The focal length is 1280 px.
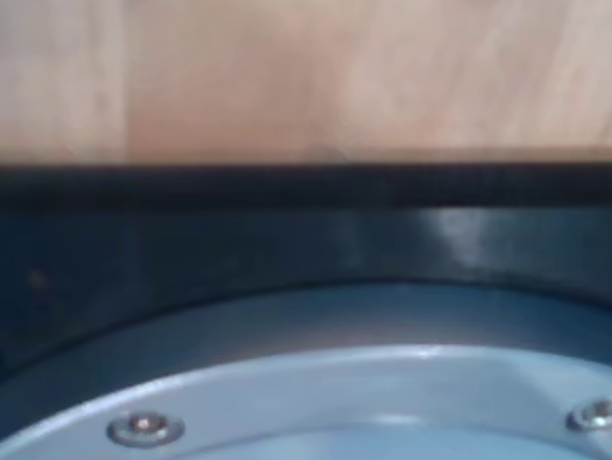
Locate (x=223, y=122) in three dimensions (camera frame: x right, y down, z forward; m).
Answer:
(-0.008, -0.010, 0.124)

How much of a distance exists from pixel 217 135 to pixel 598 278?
0.047m

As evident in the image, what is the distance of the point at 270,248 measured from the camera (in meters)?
0.132

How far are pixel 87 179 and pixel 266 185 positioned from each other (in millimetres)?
18

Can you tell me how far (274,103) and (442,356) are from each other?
35 mm

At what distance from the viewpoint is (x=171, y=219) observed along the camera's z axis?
12.7 cm

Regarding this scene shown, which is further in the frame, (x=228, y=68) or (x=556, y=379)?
(x=556, y=379)

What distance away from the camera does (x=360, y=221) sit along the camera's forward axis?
130 millimetres

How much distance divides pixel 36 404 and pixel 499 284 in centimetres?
5.2

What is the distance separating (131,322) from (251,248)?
0.017 m

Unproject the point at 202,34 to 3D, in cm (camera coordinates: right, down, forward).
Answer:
(-0.9, -1.8, 11.4)

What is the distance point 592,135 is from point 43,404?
0.213 ft

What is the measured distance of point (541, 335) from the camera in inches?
5.53

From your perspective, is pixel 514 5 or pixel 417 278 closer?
pixel 514 5

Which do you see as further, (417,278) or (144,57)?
(417,278)

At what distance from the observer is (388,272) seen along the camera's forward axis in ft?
0.451

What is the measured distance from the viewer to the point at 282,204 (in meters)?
0.128

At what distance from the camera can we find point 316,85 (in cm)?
12.1

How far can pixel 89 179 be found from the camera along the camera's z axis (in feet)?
0.417

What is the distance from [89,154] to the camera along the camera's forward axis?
126 mm

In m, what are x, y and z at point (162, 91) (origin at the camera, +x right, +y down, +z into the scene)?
(-0.013, -0.013, 0.120)
